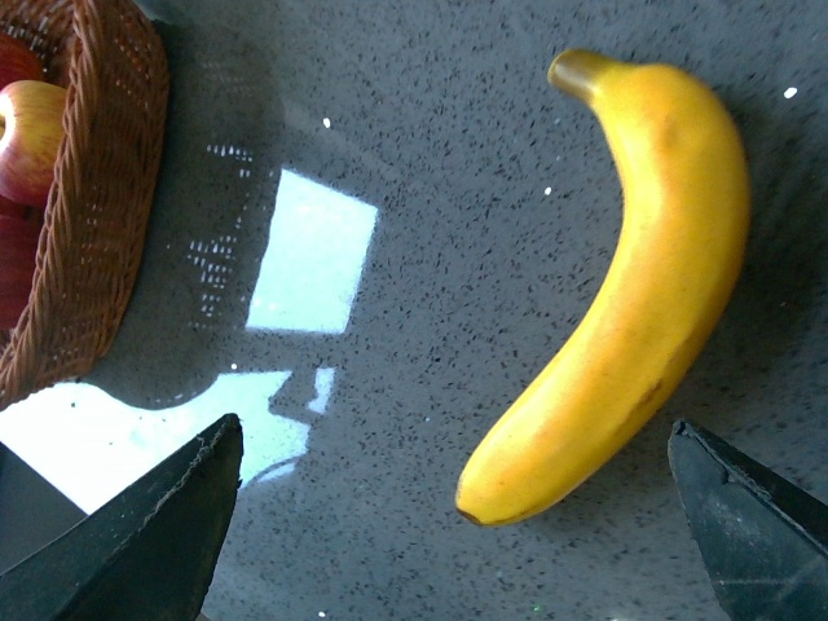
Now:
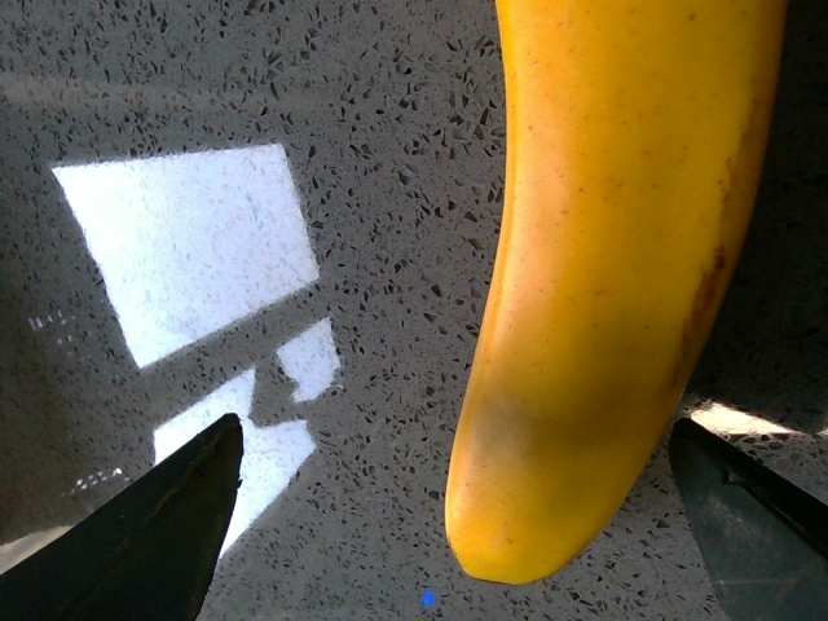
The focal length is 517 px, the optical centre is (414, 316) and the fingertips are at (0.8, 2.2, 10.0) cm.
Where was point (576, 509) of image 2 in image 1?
[544, 477]
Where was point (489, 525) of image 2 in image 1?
[495, 470]
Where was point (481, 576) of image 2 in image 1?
[467, 509]
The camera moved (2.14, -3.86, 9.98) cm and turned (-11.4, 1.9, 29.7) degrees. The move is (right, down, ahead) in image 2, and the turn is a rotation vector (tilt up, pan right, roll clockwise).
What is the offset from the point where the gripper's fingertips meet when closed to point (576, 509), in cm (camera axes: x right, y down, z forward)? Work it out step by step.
In image 1: (544, 477)
Lens distortion: small
With the camera's turn undone = (544, 477) rotated by (11.4, -1.9, -29.7) degrees = (558, 296)
Shift in y = 296 - 509 = -213 px
Pixels from centre = 296 - 316 = -20 px
Depth = (focal length * move down - pixels from centre * move ahead) / shift = (517 * (-3.86) - (-20) * 9.98) / (-213) = (-1995.62 - (-199.6)) / (-213) = -1796.02 / (-213) = 8.4 cm
Right of the camera = (x - centre x) * depth / focal length = (576 - 414) * 8.4 / 517 = 2.6 cm
Down from the camera = (y - centre y) * depth / focal length = (509 - 316) * 8.4 / 517 = 3.1 cm
Offset = (right, down, depth) - fingertips = (2.6, 3.1, 8.4) - (0.8, 2.2, 10.0) = (1.8, 0.9, -1.6) cm
Would closing now pinch that exact spot? yes
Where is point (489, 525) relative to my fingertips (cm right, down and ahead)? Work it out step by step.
In image 1: (495, 470)
Lens distortion: small
With the camera's turn undone = (495, 470) rotated by (11.4, -1.9, -29.7) degrees = (514, 314)
Shift in y = 314 - 525 = -211 px
Pixels from centre = 314 - 316 = -2 px
Depth = (focal length * move down - pixels from centre * move ahead) / shift = (517 * (-3.86) - (-2) * 9.98) / (-211) = (-1995.62 - (-19.96)) / (-211) = -1975.66 / (-211) = 9.4 cm
Right of the camera = (x - centre x) * depth / focal length = (489 - 414) * 9.4 / 517 = 1.4 cm
Down from the camera = (y - centre y) * depth / focal length = (525 - 316) * 9.4 / 517 = 3.8 cm
Offset = (right, down, depth) - fingertips = (1.4, 3.8, 9.4) - (0.8, 2.2, 10.0) = (0.6, 1.6, -0.6) cm
Would closing now pinch that exact spot? maybe
